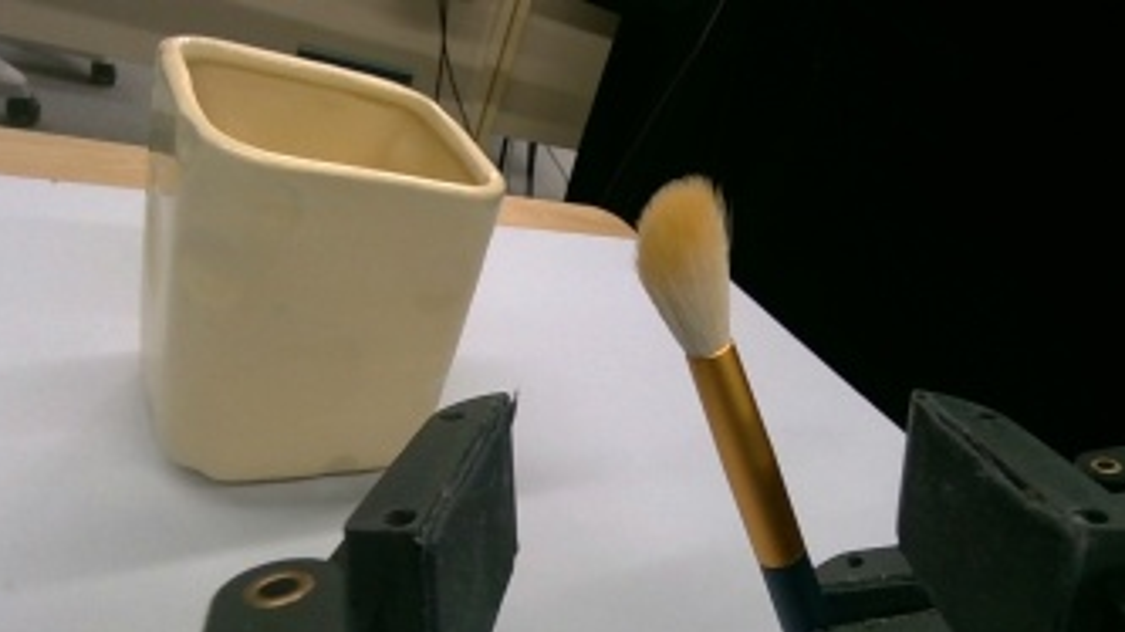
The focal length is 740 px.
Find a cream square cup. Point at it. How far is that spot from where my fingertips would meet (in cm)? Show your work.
Where the fingertips would meet: pixel (697, 454), depth ≈ 11.4 cm
Cream square cup: pixel (322, 187), depth ≈ 17.3 cm
Forward = object depth − fingertip depth = 17.3 − 11.4 = 5.9 cm
Right of the fingertips ≈ -8.4 cm
Down from the fingertips ≈ -5.9 cm
Total distance = √(forward² + right² + down²) = √(5.9² + (-8.4)² + (-5.9)²) = 11.8 cm
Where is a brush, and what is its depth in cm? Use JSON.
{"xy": [680, 228], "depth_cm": 8.6}
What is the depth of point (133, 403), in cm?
23.6
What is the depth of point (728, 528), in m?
0.305
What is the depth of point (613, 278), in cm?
46.4
